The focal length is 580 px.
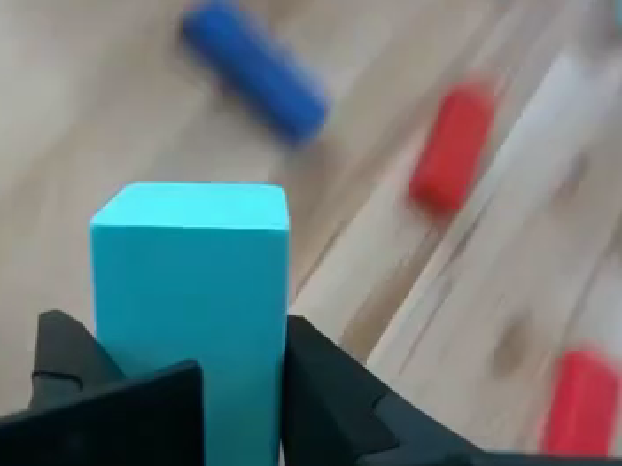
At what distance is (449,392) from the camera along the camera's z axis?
0.286 m

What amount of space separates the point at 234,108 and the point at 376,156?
0.078m

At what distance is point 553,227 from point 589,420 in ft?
0.349

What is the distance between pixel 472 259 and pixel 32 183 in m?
0.219

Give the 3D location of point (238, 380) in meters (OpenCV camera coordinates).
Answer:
(-0.012, 0.023, 0.089)

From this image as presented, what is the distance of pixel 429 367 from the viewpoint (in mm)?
283

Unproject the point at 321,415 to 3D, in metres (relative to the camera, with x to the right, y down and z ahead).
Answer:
(0.001, 0.024, 0.076)

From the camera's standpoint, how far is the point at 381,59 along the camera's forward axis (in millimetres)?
317

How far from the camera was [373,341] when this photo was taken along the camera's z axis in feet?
0.886

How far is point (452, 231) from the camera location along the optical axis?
0.312 meters

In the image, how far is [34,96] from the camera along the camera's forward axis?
0.706 feet

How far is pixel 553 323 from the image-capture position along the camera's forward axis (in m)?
0.333

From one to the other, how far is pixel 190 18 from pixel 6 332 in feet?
0.498

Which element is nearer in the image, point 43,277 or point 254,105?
point 43,277

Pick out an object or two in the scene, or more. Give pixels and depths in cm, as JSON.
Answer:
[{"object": "teal block", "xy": [188, 309], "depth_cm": 8.5}]

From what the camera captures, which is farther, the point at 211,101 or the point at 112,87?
the point at 211,101

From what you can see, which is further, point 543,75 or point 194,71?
point 543,75

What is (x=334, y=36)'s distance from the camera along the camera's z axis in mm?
304
